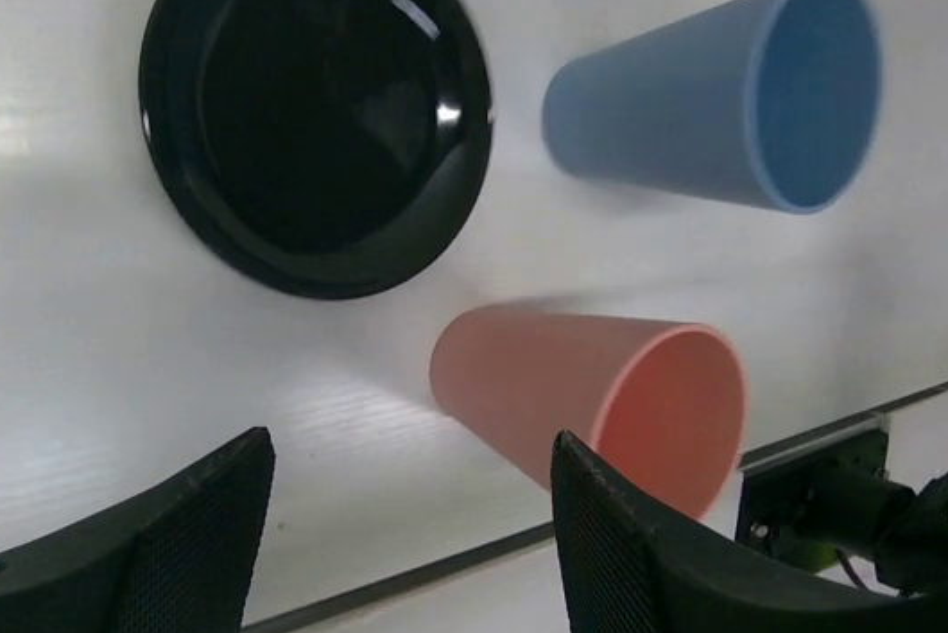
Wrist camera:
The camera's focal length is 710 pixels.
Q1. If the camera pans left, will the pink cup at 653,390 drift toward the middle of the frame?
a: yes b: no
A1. b

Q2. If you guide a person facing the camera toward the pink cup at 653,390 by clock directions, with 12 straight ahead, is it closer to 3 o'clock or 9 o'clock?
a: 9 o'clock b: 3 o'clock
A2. a

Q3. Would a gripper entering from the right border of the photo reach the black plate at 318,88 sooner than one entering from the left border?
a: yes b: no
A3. b

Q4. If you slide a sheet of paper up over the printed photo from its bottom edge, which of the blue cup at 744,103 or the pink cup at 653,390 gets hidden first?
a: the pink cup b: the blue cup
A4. a

